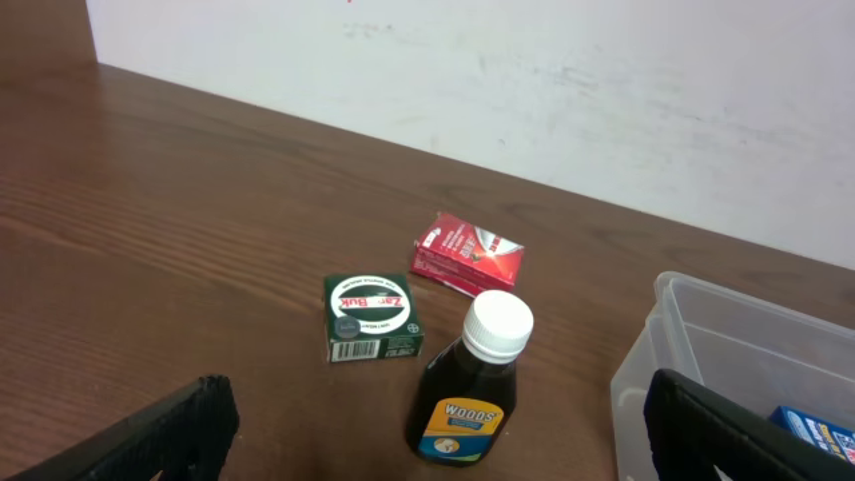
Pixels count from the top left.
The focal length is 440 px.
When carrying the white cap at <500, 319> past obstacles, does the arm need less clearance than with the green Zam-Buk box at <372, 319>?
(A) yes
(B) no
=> A
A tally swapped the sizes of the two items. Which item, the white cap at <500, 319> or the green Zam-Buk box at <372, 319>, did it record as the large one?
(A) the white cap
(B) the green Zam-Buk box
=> A
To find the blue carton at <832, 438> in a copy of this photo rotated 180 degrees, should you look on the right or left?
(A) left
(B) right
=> A
